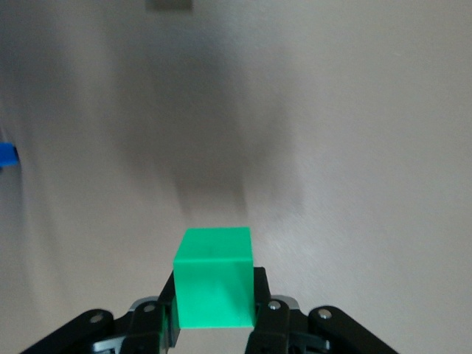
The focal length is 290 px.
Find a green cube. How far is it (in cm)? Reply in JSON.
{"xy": [214, 285], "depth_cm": 12.4}
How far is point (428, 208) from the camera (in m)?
0.212
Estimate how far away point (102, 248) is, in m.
0.234
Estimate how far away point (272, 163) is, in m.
0.215
